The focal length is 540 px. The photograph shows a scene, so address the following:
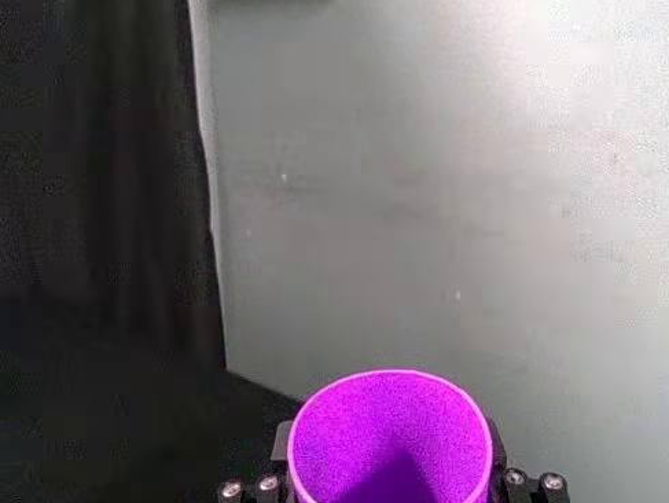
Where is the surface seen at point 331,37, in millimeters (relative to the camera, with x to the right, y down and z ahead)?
(-4, -301, 755)

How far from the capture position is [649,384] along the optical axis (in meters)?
0.647

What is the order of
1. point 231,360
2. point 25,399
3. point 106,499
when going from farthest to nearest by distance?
point 231,360, point 25,399, point 106,499

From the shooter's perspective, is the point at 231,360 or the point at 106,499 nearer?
the point at 106,499

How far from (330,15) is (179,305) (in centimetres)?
55.5

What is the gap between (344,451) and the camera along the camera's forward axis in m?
0.156

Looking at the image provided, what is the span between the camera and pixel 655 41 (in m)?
0.548

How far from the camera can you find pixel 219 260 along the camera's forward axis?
3.334 ft

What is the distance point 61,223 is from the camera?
32.54 inches

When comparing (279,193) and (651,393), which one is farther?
(279,193)

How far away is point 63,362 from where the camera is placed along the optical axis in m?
0.630

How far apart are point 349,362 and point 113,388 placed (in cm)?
41.4

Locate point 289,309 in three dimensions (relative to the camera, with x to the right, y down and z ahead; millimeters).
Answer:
(-78, 102, 949)

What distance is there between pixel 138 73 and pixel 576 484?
0.875m

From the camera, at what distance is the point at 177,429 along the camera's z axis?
1.731 feet

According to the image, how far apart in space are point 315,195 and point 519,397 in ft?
1.385

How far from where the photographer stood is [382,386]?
0.154 metres

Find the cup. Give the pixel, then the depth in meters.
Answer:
[390,462], 0.160 meters
